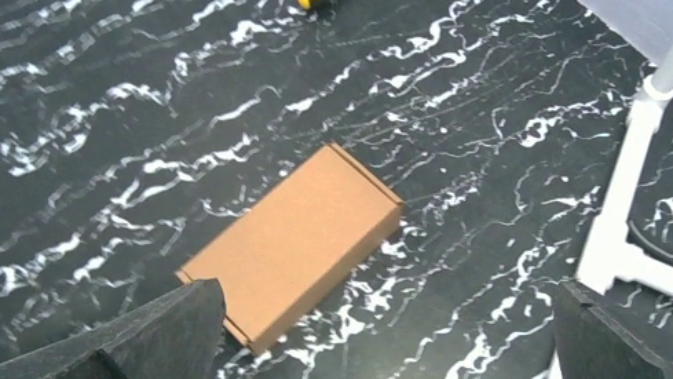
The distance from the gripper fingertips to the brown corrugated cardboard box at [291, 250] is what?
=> 37.8 centimeters.
